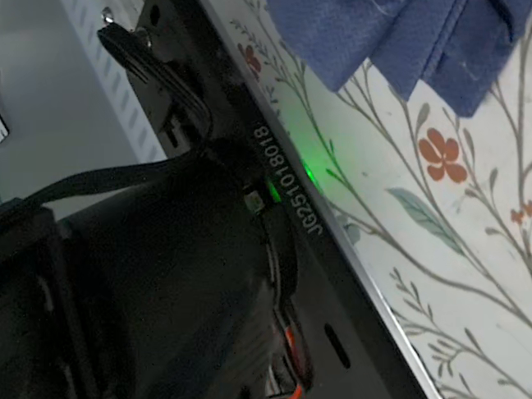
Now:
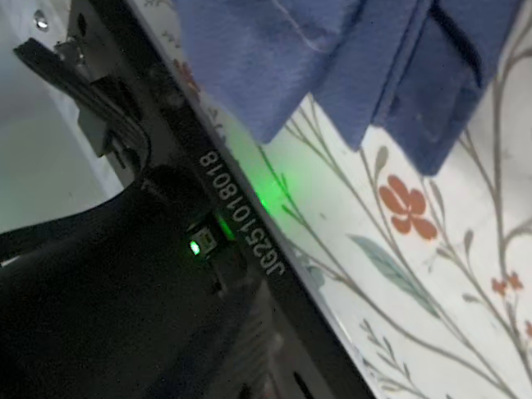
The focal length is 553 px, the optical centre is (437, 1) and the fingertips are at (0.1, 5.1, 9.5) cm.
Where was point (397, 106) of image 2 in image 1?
[444, 61]
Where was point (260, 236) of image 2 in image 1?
[302, 201]
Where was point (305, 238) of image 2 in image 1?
[345, 197]
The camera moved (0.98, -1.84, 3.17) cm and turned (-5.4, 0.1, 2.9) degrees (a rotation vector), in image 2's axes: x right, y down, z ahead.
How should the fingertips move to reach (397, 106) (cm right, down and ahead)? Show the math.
Same point in image 1: (444, 61)
Lens distortion: small
With the camera's turn undone = (444, 61) rotated by (5.4, -0.1, -2.9) degrees = (445, 8)
Parallax in y = 8 - 106 = -98 px
Pixels from centre = 8 - 1 = 7 px
Depth = (focal length * move down - pixels from centre * move ahead) / parallax = (553 * (-1.84) - 7 * 3.17) / (-98) = (-1017.52 - 22.19) / (-98) = -1039.71 / (-98) = 10.6 cm
Right of the camera = (x - centre x) * depth / focal length = (397 - 437) * 10.6 / 553 = -0.8 cm
Down from the camera = (y - centre y) * depth / focal length = (106 - 1) * 10.6 / 553 = 2.0 cm
From the fingertips = (right, down, depth) - fingertips = (-0.8, 2.0, 10.6) - (0.1, 5.1, 9.5) = (-0.9, -3.1, 1.1) cm
Between the fingers? no
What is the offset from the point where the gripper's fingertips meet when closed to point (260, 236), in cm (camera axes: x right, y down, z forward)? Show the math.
Same point in image 1: (302, 201)
Lens distortion: small
With the camera's turn undone = (302, 201) rotated by (5.4, -0.1, -2.9) degrees = (314, 150)
Parallax in y = 150 - 236 = -86 px
Pixels from centre = 150 - 1 = 149 px
Depth = (focal length * move down - pixels from centre * move ahead) / parallax = (553 * (-1.84) - 149 * 3.17) / (-86) = (-1017.52 - 472.33) / (-86) = -1489.85 / (-86) = 17.3 cm
Right of the camera: about -5.5 cm
Down from the camera: about 6.9 cm
From the fingertips = (right, down, depth) - fingertips = (-5.5, 6.9, 17.3) - (0.1, 5.1, 9.5) = (-5.6, 1.8, 7.8) cm
Between the fingers? no
